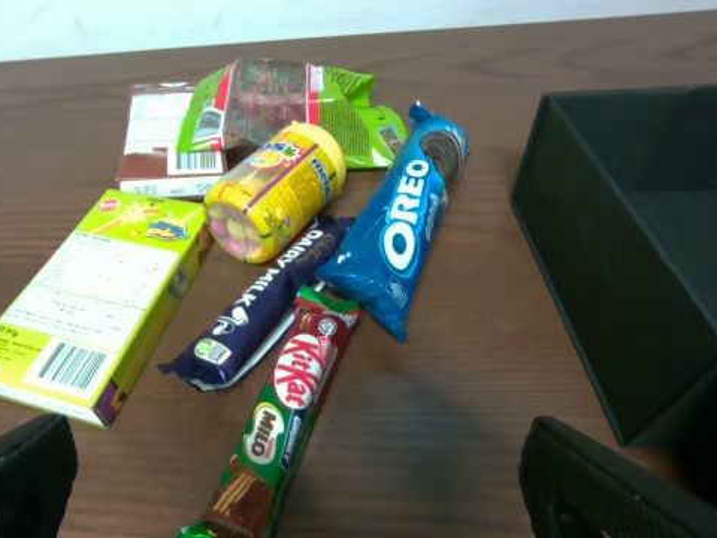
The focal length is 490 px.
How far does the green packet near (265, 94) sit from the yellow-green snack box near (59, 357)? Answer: 0.260 meters
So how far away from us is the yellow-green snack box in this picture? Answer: 0.239 meters
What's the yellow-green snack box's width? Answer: 0.079 meters
